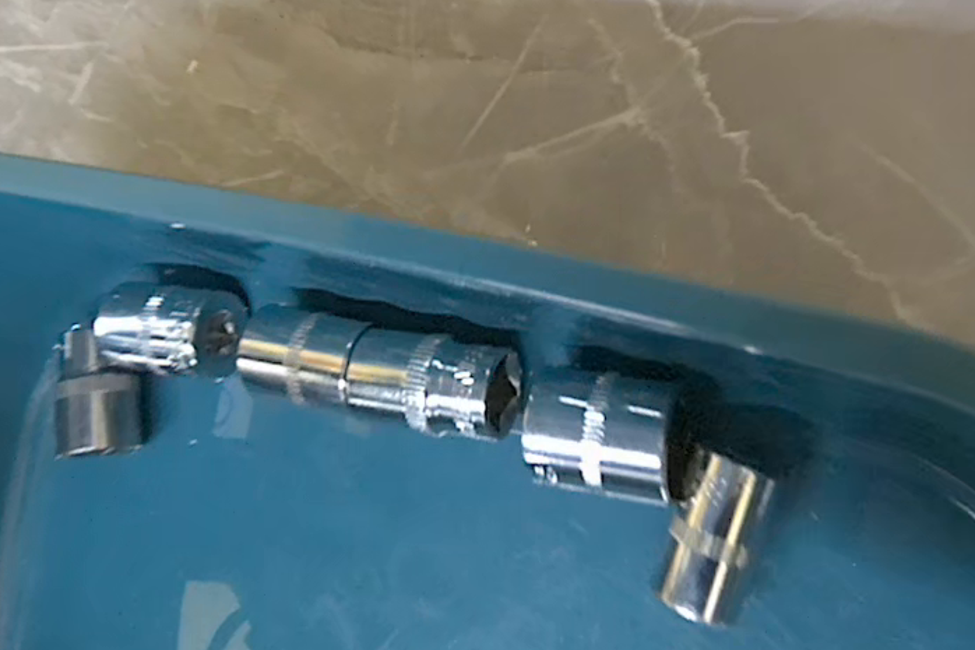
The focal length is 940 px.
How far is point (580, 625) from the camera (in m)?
0.17
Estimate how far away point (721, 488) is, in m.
0.15
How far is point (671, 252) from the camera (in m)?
0.18
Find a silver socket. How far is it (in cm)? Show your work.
Position in the image: (601, 431)
Edge pixels: (521, 419), (684, 445)
Span in the image = √((684 − 521)² + (445 − 419)²) = 165 px
Physical span ≈ 2.7 cm
Distance = focal length × physical span ÷ span in the image = 940 × 2.7 ÷ 165 = 15.4 cm
